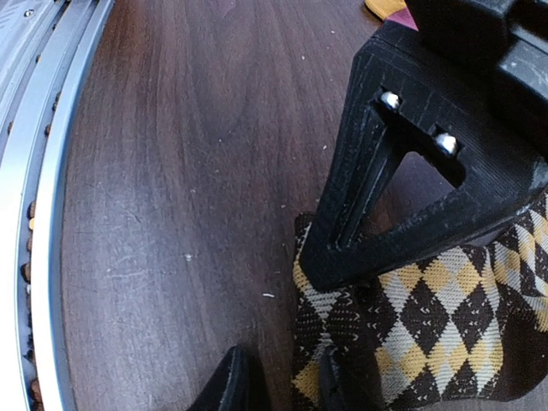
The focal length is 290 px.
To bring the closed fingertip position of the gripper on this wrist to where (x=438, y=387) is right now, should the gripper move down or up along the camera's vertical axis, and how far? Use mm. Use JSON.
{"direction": "down", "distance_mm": 26}

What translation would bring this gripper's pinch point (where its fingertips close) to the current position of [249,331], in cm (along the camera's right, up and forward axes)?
(-1.2, 0.7, 0.9)

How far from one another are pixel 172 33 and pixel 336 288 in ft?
0.577

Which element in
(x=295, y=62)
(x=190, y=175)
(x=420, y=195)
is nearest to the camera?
(x=190, y=175)

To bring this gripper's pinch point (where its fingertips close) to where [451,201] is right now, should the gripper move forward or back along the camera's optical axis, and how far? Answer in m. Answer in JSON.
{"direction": "back", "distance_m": 0.031}

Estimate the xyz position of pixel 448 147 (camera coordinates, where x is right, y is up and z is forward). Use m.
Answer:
(0.041, 0.013, 0.061)

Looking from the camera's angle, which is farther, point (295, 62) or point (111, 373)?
point (295, 62)

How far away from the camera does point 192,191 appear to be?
118 millimetres

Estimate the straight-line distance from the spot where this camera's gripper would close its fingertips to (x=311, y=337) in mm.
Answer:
13

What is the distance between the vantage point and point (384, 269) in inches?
3.08

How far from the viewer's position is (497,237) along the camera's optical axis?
5.30 inches

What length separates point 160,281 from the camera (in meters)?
0.101

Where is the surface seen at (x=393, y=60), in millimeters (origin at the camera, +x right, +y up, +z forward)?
(33, 41, 71)

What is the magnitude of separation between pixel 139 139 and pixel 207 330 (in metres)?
0.089

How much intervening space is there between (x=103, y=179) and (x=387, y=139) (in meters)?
0.115

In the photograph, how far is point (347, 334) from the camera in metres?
0.093

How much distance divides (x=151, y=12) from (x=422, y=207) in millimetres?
220

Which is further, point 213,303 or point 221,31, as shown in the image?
point 221,31

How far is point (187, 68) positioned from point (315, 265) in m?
0.127

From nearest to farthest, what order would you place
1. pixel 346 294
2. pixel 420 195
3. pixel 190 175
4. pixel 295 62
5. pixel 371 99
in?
pixel 371 99 < pixel 346 294 < pixel 190 175 < pixel 420 195 < pixel 295 62

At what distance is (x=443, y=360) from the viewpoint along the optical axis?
101 mm

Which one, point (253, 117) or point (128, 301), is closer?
point (128, 301)

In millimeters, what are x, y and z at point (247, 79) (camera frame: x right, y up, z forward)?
(-17, 69, 151)

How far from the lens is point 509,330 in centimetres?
11.2

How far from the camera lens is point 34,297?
3.36 inches

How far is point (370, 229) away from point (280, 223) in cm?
4.2

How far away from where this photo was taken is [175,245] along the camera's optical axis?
0.355 feet
